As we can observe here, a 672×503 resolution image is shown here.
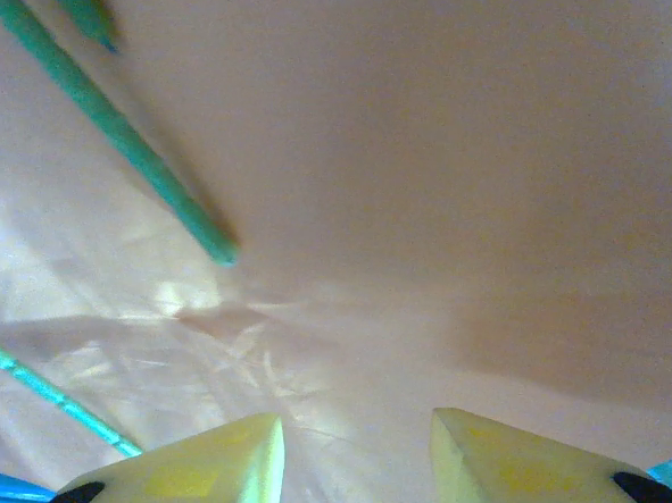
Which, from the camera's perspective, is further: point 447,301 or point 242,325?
point 242,325

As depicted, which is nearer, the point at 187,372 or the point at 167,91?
the point at 167,91

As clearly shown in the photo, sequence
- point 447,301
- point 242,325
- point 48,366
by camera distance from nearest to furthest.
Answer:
point 447,301 → point 242,325 → point 48,366

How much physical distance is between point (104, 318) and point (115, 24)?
8.6 centimetres

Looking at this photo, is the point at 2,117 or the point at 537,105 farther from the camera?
the point at 2,117

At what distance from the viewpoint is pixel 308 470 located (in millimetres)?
159

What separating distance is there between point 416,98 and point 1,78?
0.085m

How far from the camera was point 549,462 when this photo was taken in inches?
2.67

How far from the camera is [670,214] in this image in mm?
75

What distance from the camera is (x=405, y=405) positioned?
12.3cm

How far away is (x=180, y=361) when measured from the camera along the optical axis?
13.7 cm

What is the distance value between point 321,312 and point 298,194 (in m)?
0.033

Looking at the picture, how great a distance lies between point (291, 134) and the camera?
0.085 m

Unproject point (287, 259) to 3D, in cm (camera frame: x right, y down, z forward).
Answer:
(-1.1, 0.2, 10.3)

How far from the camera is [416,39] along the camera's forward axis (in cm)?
7.0

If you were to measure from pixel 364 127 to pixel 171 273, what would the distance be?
0.214 ft

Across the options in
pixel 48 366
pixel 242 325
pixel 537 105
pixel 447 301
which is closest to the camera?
pixel 537 105

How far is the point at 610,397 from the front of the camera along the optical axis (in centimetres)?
10.3

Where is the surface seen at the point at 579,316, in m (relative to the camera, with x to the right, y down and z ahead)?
(0.052, 0.014, 0.092)

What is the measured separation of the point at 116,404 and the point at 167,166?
0.113 meters

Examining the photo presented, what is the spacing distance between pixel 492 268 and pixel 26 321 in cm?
14.6

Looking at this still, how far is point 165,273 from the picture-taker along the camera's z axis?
115 millimetres

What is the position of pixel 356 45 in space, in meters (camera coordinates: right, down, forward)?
(0.003, -0.034, 0.073)
